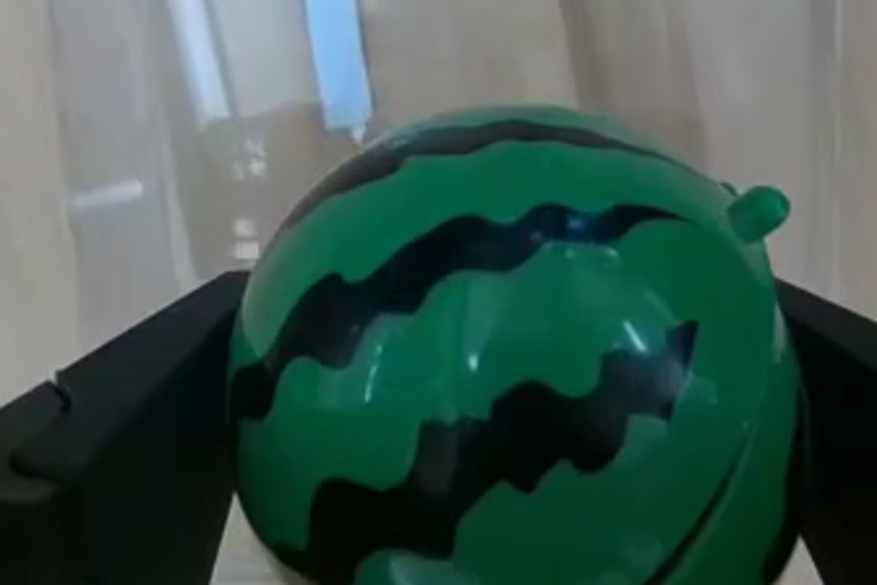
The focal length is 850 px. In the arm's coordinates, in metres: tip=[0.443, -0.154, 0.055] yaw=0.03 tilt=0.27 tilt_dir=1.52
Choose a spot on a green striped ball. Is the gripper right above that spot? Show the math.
Green striped ball: at (520, 377)
Going straight down, the gripper lands at: (510, 319)
Gap right in the image: about -0.004 m
Gap up in the image: about 0.007 m, ignoring height (the point only appears below the landing spot because of the viewpoint)
Image right, in the arm's axes = (cos(yaw), sin(yaw)) = (cos(0.03), sin(0.03)) = (1.000, 0.030)
Image up, in the arm's axes = (-sin(yaw), cos(yaw)) = (-0.030, 1.000)
Move = gap right * image right + gap up * image up = -0.004 * (1.000, 0.030) + 0.007 * (-0.030, 1.000) = (-0.004, 0.007) m
New position = tip + move = (0.443, -0.154) + (-0.004, 0.007) = (0.439, -0.147) m
Distance to move = sqrt((-0.004)^2 + 0.007^2) = 0.008 m
Lined up (within 0.02 m)? 0.008 < 0.02, so yes
